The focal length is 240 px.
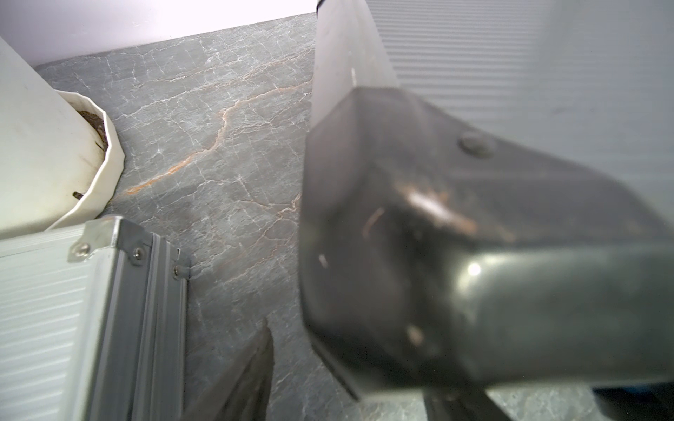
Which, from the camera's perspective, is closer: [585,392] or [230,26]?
[585,392]

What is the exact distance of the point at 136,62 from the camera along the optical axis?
0.861ft

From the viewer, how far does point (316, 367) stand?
0.143 meters

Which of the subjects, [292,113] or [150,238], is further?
[292,113]

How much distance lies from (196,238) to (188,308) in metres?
0.046

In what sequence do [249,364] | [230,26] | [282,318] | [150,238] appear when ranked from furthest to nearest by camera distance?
[230,26]
[282,318]
[150,238]
[249,364]

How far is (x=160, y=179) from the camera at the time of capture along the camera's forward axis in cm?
19.7

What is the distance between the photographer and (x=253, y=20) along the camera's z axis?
0.302m

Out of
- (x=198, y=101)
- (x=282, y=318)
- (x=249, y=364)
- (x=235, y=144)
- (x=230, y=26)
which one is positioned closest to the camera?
(x=249, y=364)

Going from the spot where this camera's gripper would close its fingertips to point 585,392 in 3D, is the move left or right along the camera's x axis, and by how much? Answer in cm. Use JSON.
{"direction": "right", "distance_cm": 14.8}

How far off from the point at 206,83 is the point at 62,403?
255 millimetres

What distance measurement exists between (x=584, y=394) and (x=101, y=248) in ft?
0.890

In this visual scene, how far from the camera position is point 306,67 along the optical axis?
0.265m

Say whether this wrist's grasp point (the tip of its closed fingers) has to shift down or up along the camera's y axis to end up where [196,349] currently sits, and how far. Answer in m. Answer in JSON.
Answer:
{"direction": "down", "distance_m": 0.031}

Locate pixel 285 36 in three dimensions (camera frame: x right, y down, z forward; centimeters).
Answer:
(-6.6, -19.7, 29.0)

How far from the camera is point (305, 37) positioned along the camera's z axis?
0.950 ft

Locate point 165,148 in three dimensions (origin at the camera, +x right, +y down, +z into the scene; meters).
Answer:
(-0.156, -0.050, 0.212)

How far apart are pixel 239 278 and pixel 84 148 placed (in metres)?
0.156

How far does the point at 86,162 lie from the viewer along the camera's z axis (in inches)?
7.10

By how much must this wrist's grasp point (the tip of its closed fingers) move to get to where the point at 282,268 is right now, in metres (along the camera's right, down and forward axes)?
(-0.041, -0.010, 0.072)

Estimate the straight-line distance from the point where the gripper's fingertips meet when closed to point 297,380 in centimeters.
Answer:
6.8

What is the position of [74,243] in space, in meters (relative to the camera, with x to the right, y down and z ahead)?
(-0.120, 0.015, 0.107)

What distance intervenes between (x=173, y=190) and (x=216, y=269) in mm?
79

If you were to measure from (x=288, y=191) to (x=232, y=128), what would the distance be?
3.41 inches

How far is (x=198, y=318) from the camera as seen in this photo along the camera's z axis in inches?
6.02

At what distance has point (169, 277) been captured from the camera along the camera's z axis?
0.461ft

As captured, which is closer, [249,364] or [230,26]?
[249,364]
